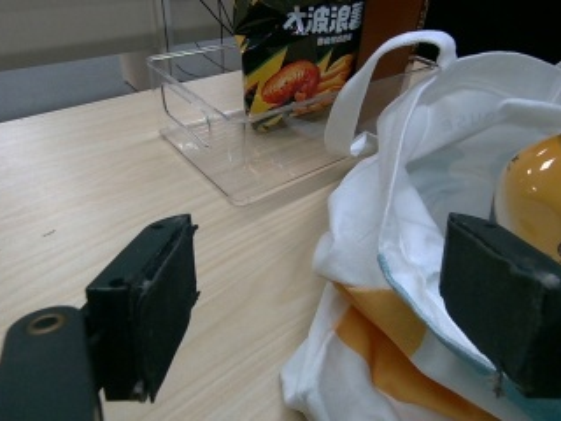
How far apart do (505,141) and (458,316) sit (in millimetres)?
251

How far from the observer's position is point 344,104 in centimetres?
25.0

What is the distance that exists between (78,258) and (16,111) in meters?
1.881

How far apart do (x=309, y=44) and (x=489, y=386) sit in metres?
0.310

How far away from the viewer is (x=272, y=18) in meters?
0.346

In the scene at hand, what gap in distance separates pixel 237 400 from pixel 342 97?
0.190 metres

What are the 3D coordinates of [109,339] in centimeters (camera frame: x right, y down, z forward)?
(-3.0, 2.2, 6.6)

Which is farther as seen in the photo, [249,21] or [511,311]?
[249,21]

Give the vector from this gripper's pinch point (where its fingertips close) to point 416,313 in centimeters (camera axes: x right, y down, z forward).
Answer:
(3.5, 2.8, 1.8)

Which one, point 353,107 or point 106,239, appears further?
point 106,239

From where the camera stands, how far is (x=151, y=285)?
0.070 m

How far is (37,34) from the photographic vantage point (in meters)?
1.293

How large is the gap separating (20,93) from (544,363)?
2.312 m

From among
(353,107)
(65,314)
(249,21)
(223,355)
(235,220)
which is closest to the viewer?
(65,314)

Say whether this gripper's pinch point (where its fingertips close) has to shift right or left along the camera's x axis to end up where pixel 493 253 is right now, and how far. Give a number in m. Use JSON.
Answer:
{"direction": "right", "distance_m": 0.030}

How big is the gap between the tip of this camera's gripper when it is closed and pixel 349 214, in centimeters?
9.9

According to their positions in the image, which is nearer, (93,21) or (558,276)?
(558,276)

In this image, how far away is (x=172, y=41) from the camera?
5.172 ft

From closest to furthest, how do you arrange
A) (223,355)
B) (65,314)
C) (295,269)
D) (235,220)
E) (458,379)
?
1. (65,314)
2. (458,379)
3. (223,355)
4. (295,269)
5. (235,220)

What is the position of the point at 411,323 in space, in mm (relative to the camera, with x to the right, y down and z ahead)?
(58, 50, 167)

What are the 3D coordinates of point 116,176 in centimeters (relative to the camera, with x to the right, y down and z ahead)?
(-14.5, -3.0, 33.9)

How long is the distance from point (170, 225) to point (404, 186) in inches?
6.04

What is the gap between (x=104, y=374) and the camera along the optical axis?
0.068 metres

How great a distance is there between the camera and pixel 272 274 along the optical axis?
0.264m

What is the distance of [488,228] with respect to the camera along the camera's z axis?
0.085m

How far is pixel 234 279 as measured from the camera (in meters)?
0.258

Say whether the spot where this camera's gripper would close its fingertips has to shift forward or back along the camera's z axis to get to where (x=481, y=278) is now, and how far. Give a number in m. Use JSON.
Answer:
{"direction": "back", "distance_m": 0.034}
